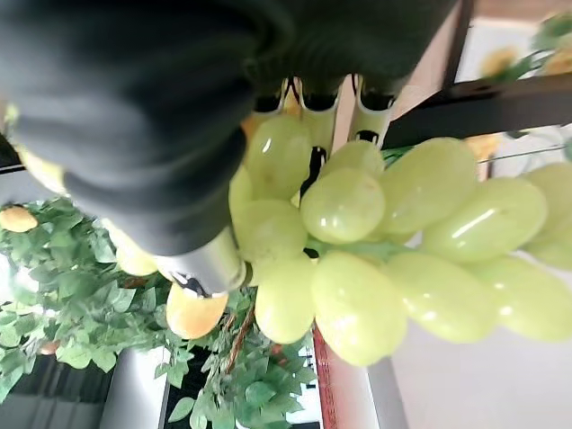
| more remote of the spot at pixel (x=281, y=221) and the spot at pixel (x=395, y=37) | The spot at pixel (x=281, y=221) |
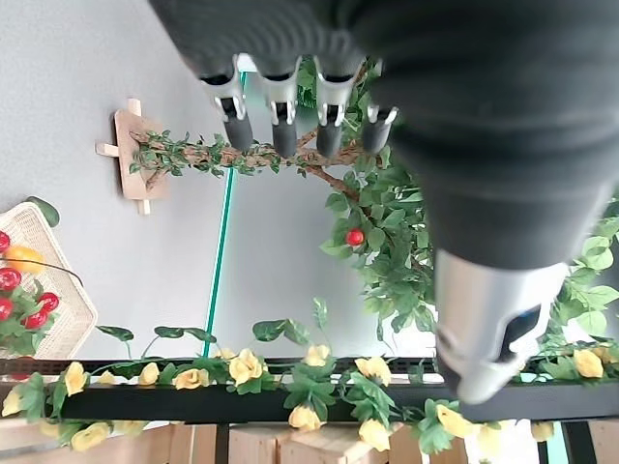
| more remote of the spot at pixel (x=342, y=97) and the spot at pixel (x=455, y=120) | The spot at pixel (x=342, y=97) |
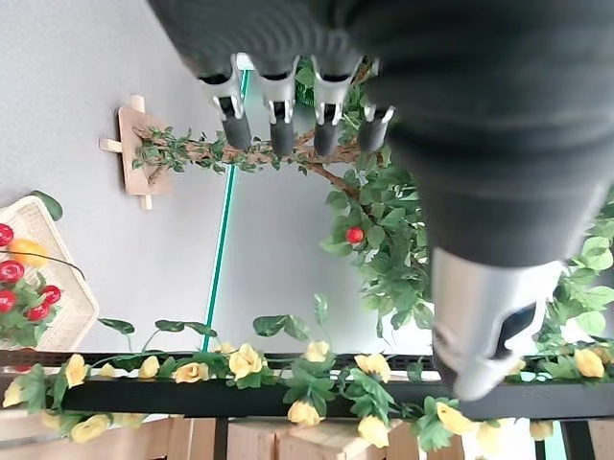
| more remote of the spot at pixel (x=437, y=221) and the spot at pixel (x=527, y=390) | The spot at pixel (x=527, y=390) |
